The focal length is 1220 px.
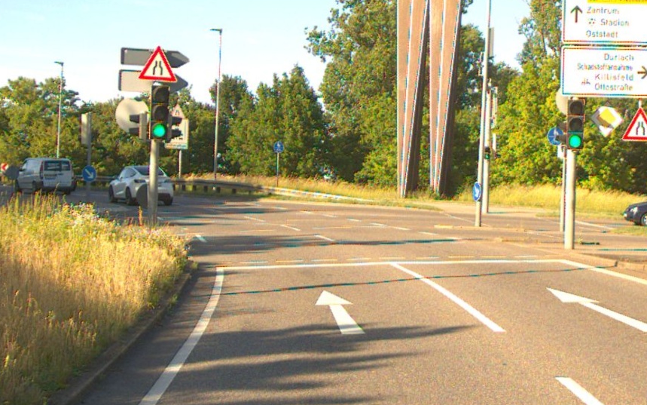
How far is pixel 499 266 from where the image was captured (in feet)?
70.8

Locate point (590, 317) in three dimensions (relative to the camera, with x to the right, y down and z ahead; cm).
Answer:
(312, 128, 1409)

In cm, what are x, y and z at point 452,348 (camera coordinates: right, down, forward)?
(123, 133, 1154)

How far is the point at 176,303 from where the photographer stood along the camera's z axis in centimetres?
1577

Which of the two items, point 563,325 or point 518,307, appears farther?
point 518,307

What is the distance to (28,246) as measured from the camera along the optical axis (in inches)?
547

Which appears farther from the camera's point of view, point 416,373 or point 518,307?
point 518,307

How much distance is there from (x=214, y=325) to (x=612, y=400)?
5908 mm

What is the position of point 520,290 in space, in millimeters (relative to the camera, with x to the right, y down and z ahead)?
(2843, 1210, 17462)

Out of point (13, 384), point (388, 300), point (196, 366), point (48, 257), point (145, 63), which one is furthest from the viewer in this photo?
point (145, 63)

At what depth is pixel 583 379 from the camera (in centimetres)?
965

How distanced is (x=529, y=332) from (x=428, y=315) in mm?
2004

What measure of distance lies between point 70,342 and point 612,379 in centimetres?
439

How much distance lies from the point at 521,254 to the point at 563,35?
18.0 ft

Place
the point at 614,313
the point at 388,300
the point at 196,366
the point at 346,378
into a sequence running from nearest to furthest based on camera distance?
1. the point at 346,378
2. the point at 196,366
3. the point at 614,313
4. the point at 388,300

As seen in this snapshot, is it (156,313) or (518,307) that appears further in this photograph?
(518,307)

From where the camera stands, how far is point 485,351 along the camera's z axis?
1126cm

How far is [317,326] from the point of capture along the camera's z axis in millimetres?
13643

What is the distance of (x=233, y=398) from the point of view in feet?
29.8

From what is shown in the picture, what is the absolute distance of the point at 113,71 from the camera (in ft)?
86.4

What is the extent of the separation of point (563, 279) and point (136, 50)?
463 inches

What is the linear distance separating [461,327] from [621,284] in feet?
19.7

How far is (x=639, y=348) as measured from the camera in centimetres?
1154
